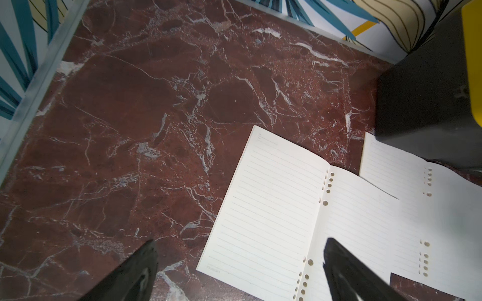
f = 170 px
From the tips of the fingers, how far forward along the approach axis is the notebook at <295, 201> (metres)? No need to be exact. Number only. 0.14
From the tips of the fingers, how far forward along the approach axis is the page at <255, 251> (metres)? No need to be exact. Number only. 0.09
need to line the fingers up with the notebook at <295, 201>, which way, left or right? right
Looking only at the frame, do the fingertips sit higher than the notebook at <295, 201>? no
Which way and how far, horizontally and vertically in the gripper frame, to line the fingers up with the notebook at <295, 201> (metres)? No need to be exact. right 0.09, down 0.10
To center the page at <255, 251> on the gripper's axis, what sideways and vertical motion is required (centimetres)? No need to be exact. right 2, down 14
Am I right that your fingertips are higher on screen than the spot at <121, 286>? yes
